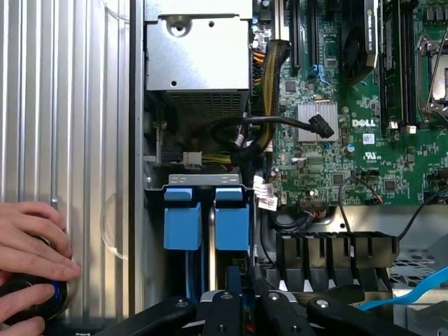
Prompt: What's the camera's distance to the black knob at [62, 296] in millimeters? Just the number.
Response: 315

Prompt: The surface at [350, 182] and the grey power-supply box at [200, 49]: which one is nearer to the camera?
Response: grey power-supply box at [200, 49]

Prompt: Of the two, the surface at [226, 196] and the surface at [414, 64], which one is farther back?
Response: surface at [414, 64]

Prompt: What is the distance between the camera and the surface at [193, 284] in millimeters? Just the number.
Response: 198

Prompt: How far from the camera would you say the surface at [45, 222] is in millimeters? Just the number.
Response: 305

